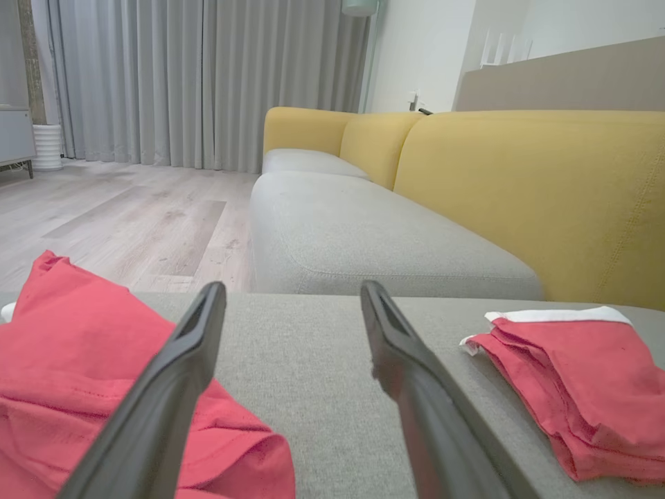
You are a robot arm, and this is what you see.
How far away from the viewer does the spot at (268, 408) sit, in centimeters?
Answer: 23.1 cm.
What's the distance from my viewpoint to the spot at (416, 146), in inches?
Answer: That's 59.2 in.
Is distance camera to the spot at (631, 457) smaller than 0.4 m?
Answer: yes
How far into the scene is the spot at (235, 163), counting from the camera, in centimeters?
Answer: Estimated at 345.3 cm.
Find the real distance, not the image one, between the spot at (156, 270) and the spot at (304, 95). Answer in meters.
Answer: Best guess: 2.733 m.
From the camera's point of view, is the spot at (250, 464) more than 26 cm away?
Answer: no
